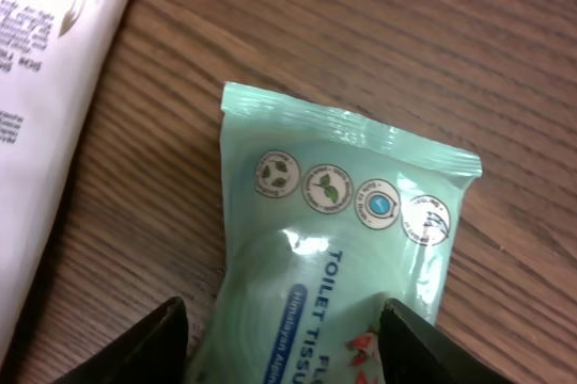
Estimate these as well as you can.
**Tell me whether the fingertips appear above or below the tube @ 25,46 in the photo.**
below

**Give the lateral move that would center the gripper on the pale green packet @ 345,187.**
1.8 cm to the right

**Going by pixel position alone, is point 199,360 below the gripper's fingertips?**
yes

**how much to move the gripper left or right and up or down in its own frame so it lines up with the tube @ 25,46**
7.1 cm to the left; 6.8 cm up

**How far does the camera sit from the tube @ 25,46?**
9.5 cm

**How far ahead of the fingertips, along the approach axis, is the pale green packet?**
1.6 cm

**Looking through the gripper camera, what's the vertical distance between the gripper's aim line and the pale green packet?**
3.2 cm up

